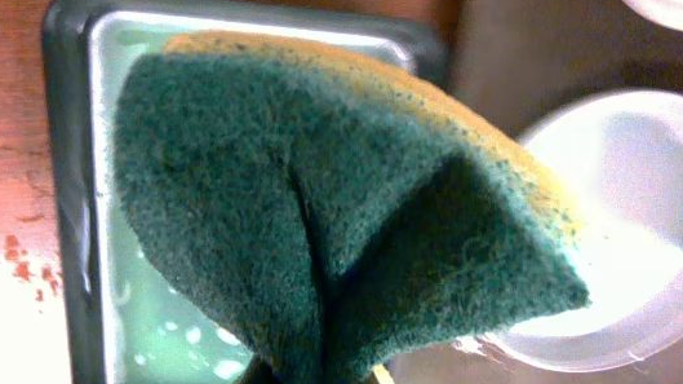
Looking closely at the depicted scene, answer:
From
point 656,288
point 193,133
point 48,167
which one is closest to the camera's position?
point 193,133

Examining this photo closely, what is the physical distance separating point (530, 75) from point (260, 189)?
24.2cm

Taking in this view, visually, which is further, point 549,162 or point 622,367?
point 622,367

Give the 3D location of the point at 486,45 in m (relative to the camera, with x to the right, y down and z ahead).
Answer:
(0.084, -0.085, 0.251)

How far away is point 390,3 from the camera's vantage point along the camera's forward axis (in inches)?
9.41

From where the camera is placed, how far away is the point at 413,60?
0.24 meters

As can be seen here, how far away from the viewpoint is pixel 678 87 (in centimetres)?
27.4

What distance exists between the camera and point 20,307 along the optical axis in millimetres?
258

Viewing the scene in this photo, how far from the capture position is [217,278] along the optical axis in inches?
2.58

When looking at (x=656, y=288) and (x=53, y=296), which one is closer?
(x=53, y=296)

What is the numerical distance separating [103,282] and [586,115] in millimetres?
322

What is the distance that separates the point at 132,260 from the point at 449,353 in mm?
230

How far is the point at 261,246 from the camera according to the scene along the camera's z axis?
65 millimetres

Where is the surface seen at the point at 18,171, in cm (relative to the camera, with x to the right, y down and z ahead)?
(-19.2, -1.2, 23.5)

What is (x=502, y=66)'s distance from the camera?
25.5 centimetres

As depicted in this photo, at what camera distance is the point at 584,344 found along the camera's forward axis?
1.060ft

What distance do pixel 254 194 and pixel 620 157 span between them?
29.2cm

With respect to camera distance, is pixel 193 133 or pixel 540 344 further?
pixel 540 344

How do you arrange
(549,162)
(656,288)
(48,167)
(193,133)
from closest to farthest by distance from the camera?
(193,133)
(48,167)
(549,162)
(656,288)

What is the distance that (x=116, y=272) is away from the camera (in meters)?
0.26

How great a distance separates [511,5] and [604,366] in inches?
10.87

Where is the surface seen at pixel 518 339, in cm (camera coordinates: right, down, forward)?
(12.9, 10.8, 31.3)
